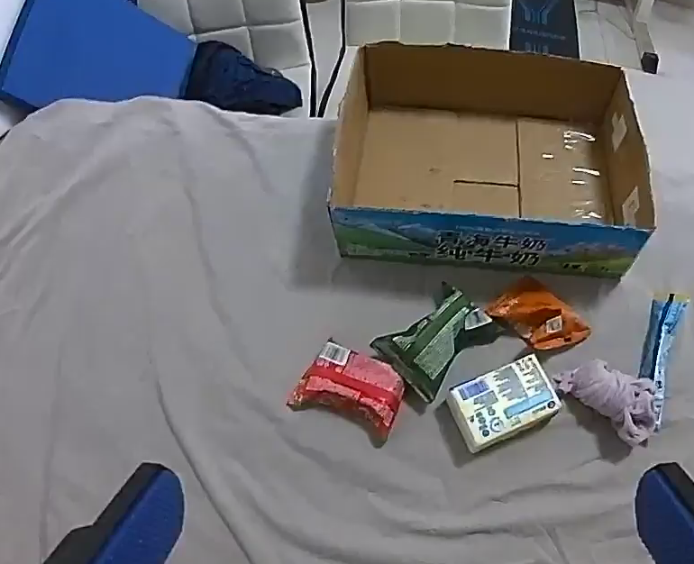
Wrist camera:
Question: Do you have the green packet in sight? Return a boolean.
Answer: True

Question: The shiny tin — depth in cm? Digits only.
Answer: Not found.

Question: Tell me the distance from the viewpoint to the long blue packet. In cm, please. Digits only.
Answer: 44.4

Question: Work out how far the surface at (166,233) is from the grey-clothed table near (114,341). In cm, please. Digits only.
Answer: 12.3

